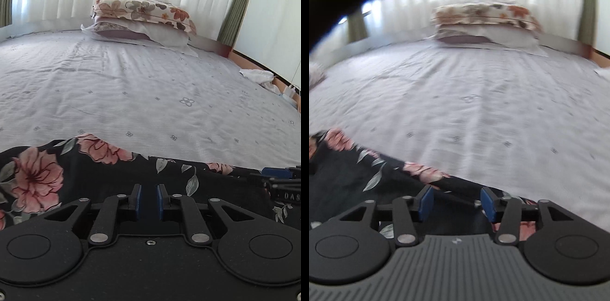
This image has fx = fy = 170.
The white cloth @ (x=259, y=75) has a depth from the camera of 96.9 centimeters.
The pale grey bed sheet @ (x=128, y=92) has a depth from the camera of 42.5 centimeters.
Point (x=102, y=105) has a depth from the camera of 35.6 centimeters.
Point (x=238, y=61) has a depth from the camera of 135.5 centimeters.
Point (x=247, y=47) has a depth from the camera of 121.5 centimeters.
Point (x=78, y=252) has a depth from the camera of 4.9 centimeters.
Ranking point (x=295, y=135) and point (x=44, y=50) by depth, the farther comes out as point (x=44, y=50).
